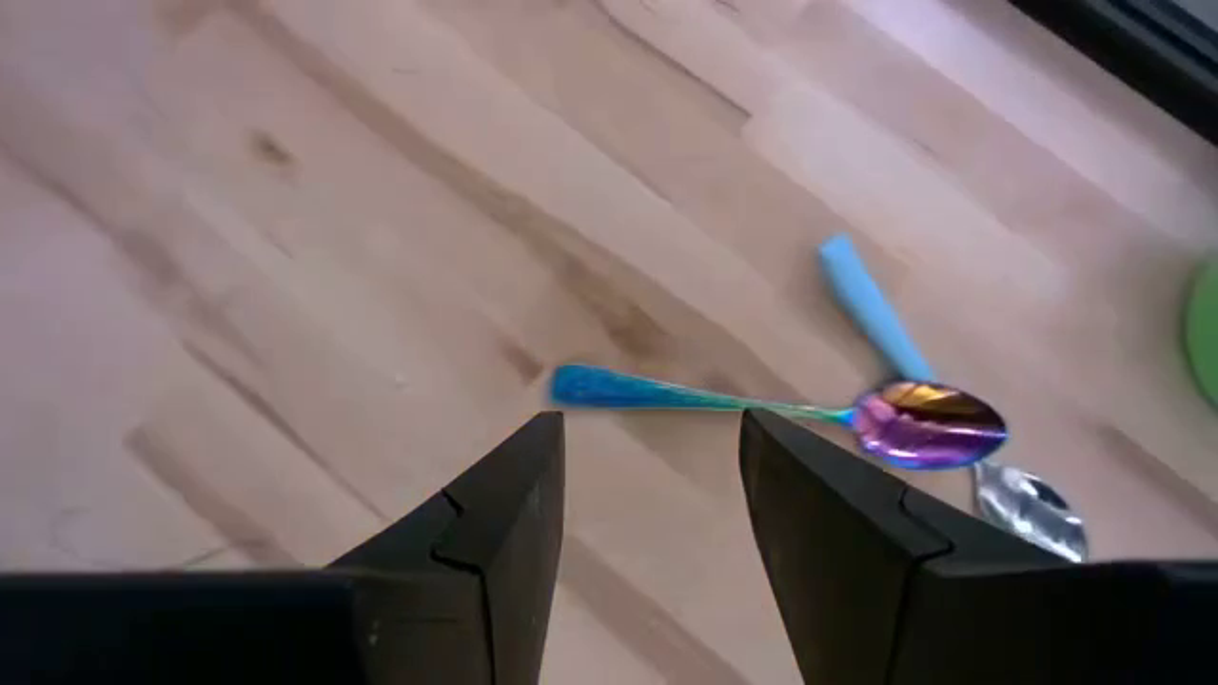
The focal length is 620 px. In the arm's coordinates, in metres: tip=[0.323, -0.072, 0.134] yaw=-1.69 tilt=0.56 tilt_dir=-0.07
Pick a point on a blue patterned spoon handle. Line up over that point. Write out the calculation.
Blue patterned spoon handle: at (585, 387)
Spot straight below the gripper: (641, 459)
Offset right in the picture ≈ -0.024 m
Offset up in the picture ≈ 0.029 m
Picture right, in the arm's axes = (cos(yaw), sin(yaw)) = (cos(-1.69), sin(-1.69)) = (-0.119, -0.993)
Picture up, in the arm's axes = (-sin(yaw), cos(yaw)) = (0.993, -0.119)
Move = offset right * picture right + offset up * picture up = -0.024 * (-0.119, -0.993) + 0.029 * (0.993, -0.119) = (0.032, 0.020) m
Goal = tip + move = (0.323, -0.072) + (0.032, 0.020) = (0.355, -0.052) m
Distance to move = sqrt(0.032^2 + 0.020^2) = 0.038 m
Lined up already (within 0.02 m)? 0.038 >= 0.02, so no
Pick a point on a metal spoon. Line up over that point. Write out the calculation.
Metal spoon: at (920, 425)
Spot straight below the gripper: (641, 459)
Offset right in the picture ≈ 0.117 m
Offset up in the picture ≈ 0.014 m
Picture right, in the arm's axes = (cos(yaw), sin(yaw)) = (cos(-1.69), sin(-1.69)) = (-0.119, -0.993)
Picture up, in the arm's axes = (-sin(yaw), cos(yaw)) = (0.993, -0.119)
Move = offset right * picture right + offset up * picture up = 0.117 * (-0.119, -0.993) + 0.014 * (0.993, -0.119) = (0.000, -0.118) m
Goal = tip + move = (0.323, -0.072) + (0.000, -0.118) = (0.323, -0.190) m
Distance to move = sqrt(0.000^2 + (-0.118)^2) = 0.118 m
Lined up already (within 0.02 m)? 0.118 >= 0.02, so no
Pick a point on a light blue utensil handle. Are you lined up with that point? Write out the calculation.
Light blue utensil handle: at (857, 288)
Spot straight below the gripper: (641, 459)
Offset right in the picture ≈ 0.094 m
Offset up in the picture ≈ 0.074 m
Picture right, in the arm's axes = (cos(yaw), sin(yaw)) = (cos(-1.69), sin(-1.69)) = (-0.119, -0.993)
Picture up, in the arm's axes = (-sin(yaw), cos(yaw)) = (0.993, -0.119)
Move = offset right * picture right + offset up * picture up = 0.094 * (-0.119, -0.993) + 0.074 * (0.993, -0.119) = (0.062, -0.102) m
Goal = tip + move = (0.323, -0.072) + (0.062, -0.102) = (0.385, -0.174) m
Distance to move = sqrt(0.062^2 + (-0.102)^2) = 0.119 m
Lined up (within 0.02 m)? 0.119 >= 0.02, so no
